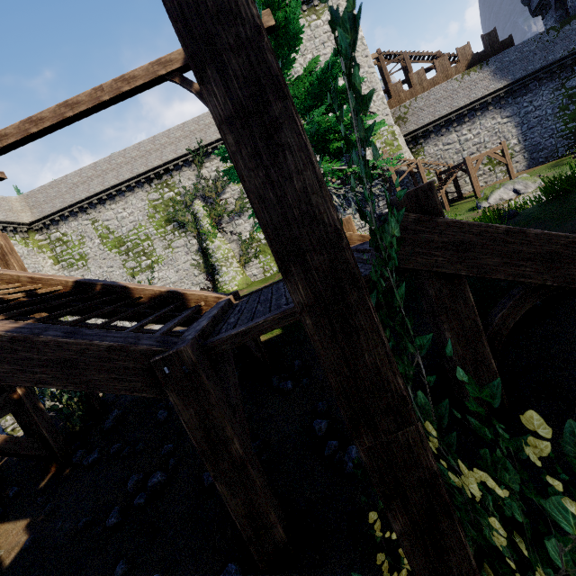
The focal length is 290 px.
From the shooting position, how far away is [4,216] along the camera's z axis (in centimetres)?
2505

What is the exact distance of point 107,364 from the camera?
2.76m

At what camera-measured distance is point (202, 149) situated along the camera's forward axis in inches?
1062

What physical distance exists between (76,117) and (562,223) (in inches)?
387

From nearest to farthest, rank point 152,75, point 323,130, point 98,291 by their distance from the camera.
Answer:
point 98,291 → point 152,75 → point 323,130

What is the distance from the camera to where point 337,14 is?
806mm

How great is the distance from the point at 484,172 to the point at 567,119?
7.14 m

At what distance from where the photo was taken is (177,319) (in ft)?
14.7

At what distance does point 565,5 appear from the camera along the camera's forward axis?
84.9 feet

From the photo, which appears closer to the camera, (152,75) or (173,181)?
(152,75)

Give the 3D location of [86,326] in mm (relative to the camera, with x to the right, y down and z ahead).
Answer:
(-2681, 510, 3838)

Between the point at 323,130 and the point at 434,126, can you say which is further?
the point at 434,126

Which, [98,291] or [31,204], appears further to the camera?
[31,204]

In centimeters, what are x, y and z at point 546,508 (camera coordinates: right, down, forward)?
(105, 90, 117)

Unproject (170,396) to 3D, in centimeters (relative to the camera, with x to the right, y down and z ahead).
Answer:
(-111, 102, 272)

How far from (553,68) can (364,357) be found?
3651cm

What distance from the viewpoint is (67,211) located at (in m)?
27.4

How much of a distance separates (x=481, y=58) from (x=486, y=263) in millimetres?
33466

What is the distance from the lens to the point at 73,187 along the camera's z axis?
27.0 meters

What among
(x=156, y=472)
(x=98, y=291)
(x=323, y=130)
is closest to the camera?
(x=156, y=472)

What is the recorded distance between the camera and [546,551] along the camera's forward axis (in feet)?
4.42

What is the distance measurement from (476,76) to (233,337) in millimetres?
33613

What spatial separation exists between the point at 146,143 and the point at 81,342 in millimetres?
29975
